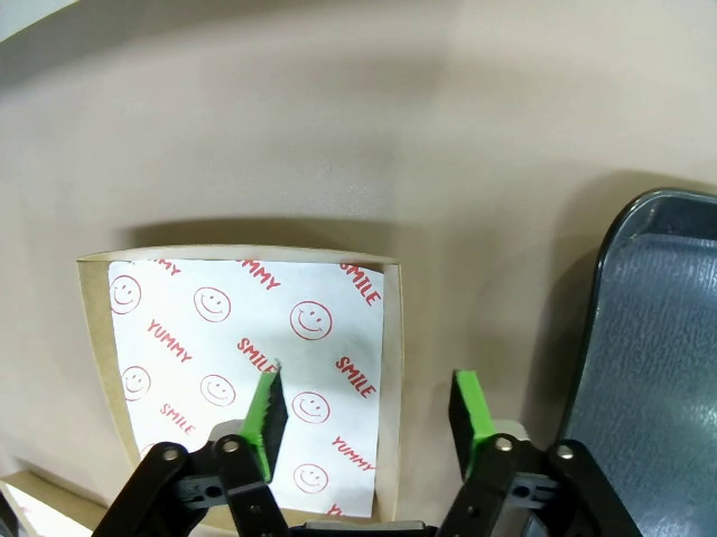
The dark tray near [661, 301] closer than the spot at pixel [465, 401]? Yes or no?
No

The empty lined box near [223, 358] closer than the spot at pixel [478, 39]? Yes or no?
No

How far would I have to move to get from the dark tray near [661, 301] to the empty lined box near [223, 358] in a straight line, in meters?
0.20 m

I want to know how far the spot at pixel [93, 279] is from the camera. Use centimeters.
About 16 cm.

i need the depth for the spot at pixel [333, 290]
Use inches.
Its depth is about 6 in.

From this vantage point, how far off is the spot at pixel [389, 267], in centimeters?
I'd estimate 15 cm.

